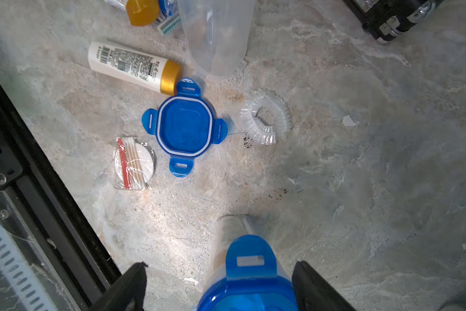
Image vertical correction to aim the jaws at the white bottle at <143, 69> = up
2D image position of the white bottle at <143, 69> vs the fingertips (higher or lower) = higher
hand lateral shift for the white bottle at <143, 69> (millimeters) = 101 to the left
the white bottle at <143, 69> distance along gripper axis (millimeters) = 217
